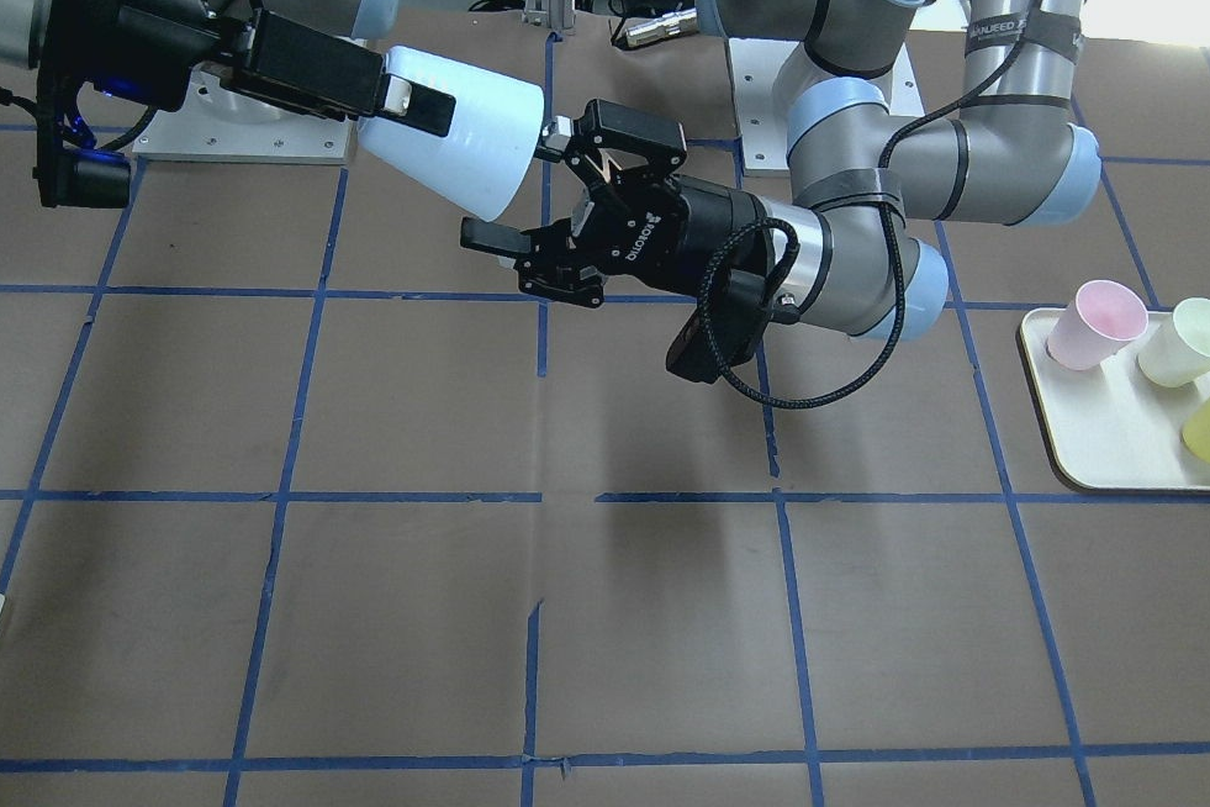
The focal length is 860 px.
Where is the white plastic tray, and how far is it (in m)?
(1110, 428), 0.918 m
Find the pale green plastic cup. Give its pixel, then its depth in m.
(1199, 335), 0.932 m
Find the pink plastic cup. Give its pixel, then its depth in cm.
(1103, 316), 93.9 cm
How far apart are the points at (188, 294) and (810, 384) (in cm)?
69.1
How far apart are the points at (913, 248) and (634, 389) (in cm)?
39.1
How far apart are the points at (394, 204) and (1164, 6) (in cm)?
276.2
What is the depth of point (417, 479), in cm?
85.9
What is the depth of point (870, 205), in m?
0.586
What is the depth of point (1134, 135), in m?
1.152
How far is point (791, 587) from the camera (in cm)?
81.8
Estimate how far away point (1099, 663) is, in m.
0.800
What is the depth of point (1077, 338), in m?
0.907
